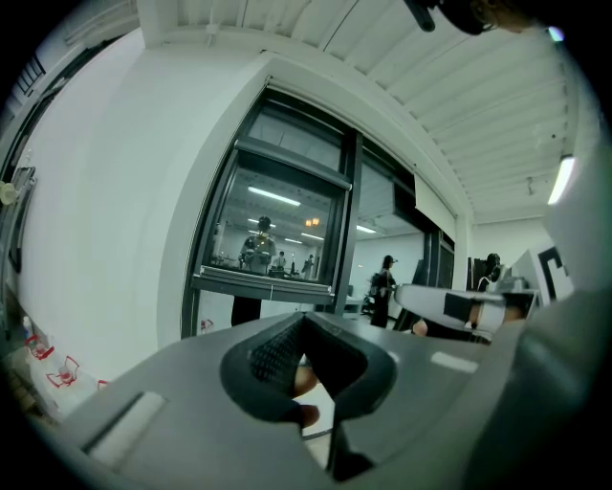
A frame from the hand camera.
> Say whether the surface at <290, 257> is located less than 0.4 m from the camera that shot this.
No
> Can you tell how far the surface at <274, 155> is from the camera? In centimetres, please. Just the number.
72.0
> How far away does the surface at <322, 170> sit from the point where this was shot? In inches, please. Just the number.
32.9
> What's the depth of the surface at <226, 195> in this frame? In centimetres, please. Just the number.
70.7
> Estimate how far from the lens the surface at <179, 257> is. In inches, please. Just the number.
17.6
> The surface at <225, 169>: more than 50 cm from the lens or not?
Yes
